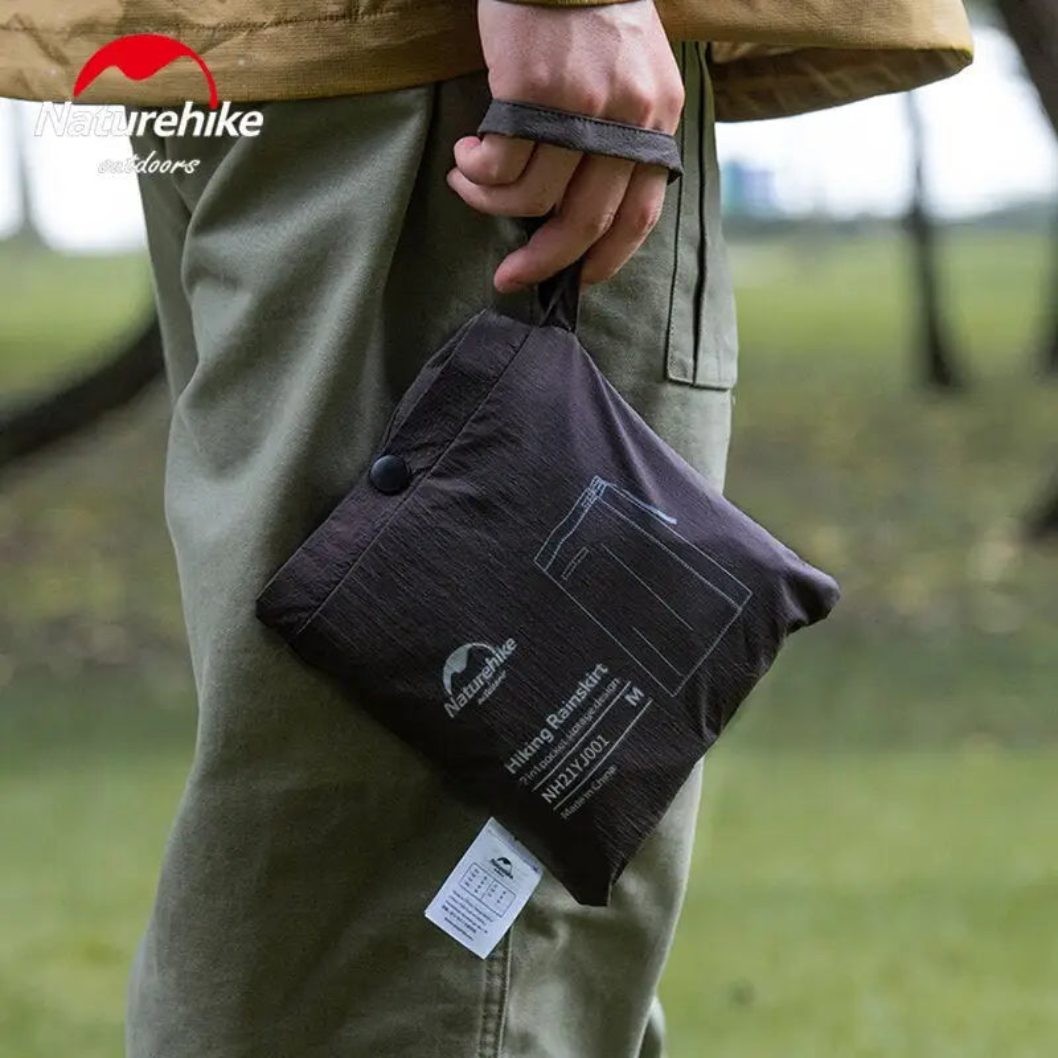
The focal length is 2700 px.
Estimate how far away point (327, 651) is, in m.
1.165
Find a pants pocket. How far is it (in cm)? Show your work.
Position in the image: (698, 245)
Edge pixels: (693, 41), (706, 388)
Apparent size = √((706 - 693)² + (388 - 41)²) = 347 px
Real size ≈ 16.1 cm
Distance from the camera = focal length × real size / apparent size = 2700 × 16.1 / 347 = 125.3 cm
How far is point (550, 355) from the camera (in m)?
1.183
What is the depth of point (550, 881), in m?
1.217
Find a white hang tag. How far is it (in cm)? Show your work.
Position in the image: (486, 890)
Edge pixels: (456, 939), (516, 839)
Apparent size = √((516 - 456)² + (939 - 839)²) = 117 px
Real size ≈ 5.2 cm
Distance from the camera = focal length × real size / apparent size = 2700 × 5.2 / 117 = 120.0 cm
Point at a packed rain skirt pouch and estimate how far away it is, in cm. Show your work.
Position in the image: (542, 594)
Edge pixels: (426, 366), (659, 816)
Apparent size = √((659 - 426)² + (816 - 366)²) = 507 px
Real size ≈ 22.0 cm
Distance from the camera = focal length × real size / apparent size = 2700 × 22.0 / 507 = 117.2 cm
